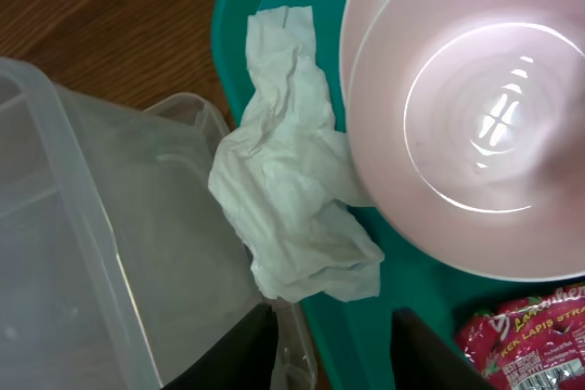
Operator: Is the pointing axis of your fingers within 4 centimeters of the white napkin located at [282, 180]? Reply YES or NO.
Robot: YES.
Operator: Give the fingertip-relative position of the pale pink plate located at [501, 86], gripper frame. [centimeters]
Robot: 7.6 centimeters right, 4.7 centimeters up, 9.4 centimeters forward.
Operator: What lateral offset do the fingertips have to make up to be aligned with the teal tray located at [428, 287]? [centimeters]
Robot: 4.8 centimeters right.
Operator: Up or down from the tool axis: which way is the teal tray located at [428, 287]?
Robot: Down.
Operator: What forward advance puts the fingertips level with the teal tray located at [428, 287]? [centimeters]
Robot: About 7.0 centimeters.
